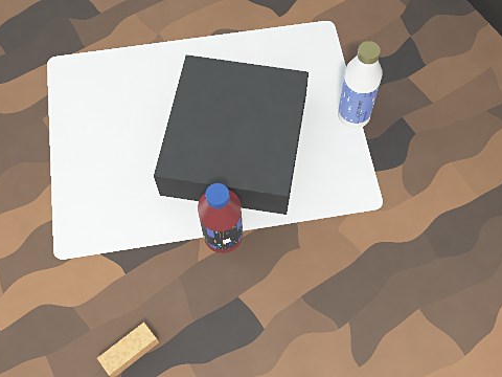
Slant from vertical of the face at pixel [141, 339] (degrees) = 89°
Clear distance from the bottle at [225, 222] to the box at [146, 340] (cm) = 14 cm
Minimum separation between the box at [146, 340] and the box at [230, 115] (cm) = 20 cm
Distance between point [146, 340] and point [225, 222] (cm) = 19 cm
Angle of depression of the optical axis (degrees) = 64°
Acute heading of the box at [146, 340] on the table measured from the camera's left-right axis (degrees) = 39°
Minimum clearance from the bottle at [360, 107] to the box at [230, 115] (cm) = 5 cm
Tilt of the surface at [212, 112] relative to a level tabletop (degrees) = 0°
